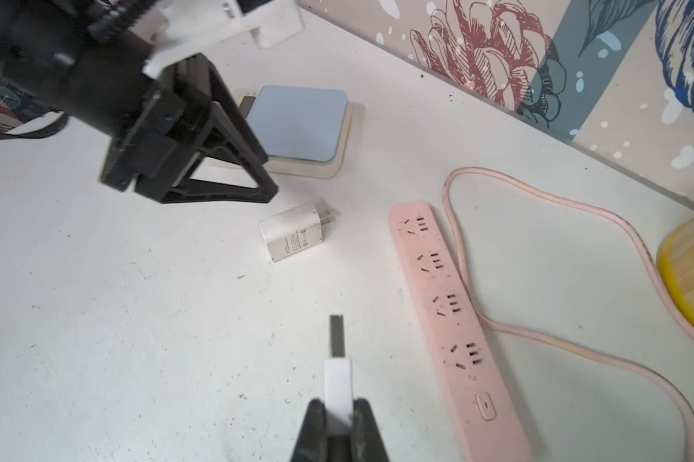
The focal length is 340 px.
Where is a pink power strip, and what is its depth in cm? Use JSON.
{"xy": [493, 443], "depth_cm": 24.7}
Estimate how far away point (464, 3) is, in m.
0.510
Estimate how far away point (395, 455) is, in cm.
26.8
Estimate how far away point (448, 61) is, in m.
0.572
